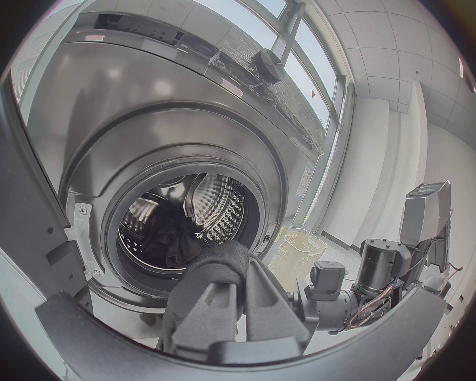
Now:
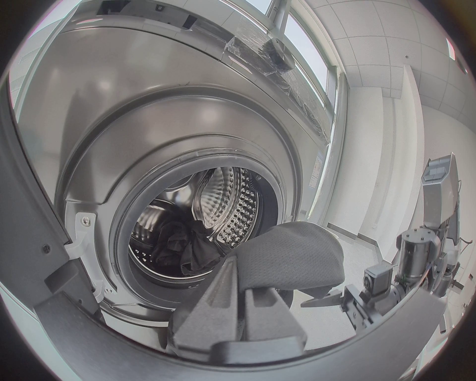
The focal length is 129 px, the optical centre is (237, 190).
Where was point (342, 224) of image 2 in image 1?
[336, 234]
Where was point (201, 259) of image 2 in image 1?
[186, 254]
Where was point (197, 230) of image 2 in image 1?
[186, 226]
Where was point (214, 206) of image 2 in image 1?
[207, 204]
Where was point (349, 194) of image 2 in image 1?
[345, 204]
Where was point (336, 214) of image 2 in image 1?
[331, 223]
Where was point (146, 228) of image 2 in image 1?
[140, 219]
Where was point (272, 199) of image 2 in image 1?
[255, 205]
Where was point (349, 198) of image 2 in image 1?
[345, 208]
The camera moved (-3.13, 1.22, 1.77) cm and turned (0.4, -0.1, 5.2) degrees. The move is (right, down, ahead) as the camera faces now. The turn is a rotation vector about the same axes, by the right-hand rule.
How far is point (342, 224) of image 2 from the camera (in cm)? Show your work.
Match in image 1: (336, 234)
Lens distortion: too large to triangulate
Estimated depth ≈ 175.3 cm
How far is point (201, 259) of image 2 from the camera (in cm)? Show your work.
Match in image 1: (186, 254)
Lens distortion: too large to triangulate
Estimated depth ≈ 31.8 cm
